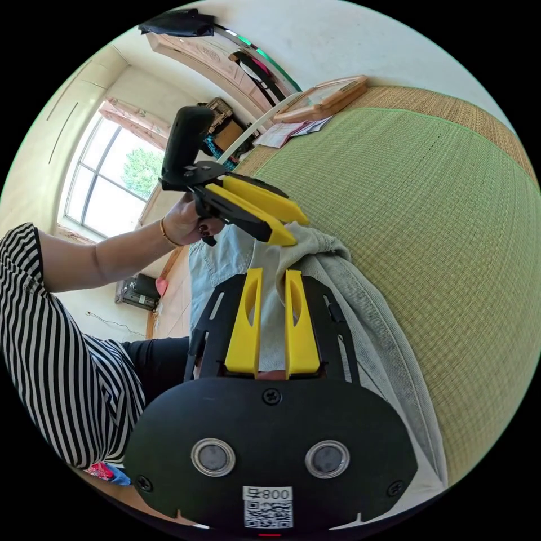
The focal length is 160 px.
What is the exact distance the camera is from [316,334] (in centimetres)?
7.2

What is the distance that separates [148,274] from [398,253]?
343.2 cm

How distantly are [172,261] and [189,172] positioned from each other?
9.514 feet

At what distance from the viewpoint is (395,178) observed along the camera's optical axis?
0.472 feet

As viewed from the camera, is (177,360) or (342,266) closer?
(342,266)

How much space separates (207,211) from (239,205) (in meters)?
0.039

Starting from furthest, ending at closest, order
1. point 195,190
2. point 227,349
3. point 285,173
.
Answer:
point 285,173
point 195,190
point 227,349

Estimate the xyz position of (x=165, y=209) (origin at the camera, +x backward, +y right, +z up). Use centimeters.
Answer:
(-200.1, -166.7, 102.2)

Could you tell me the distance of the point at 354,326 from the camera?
0.116 meters

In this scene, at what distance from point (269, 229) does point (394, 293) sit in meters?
0.126

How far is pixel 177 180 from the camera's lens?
13.9 cm

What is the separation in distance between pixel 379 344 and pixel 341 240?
119 mm

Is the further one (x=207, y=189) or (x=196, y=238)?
(x=196, y=238)

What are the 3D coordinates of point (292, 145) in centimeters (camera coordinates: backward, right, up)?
(-35.0, 5.7, 35.9)

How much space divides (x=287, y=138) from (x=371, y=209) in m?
0.408

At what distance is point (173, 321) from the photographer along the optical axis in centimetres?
175.5

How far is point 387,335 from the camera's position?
0.331ft

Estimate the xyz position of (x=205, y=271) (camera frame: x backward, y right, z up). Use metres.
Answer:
(-0.307, -0.137, 0.008)

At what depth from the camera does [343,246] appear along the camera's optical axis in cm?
14.5

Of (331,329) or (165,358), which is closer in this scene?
(331,329)

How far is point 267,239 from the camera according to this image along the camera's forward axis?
13.6 cm

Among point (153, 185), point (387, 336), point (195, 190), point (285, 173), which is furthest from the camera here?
point (153, 185)

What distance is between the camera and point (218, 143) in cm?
131.0
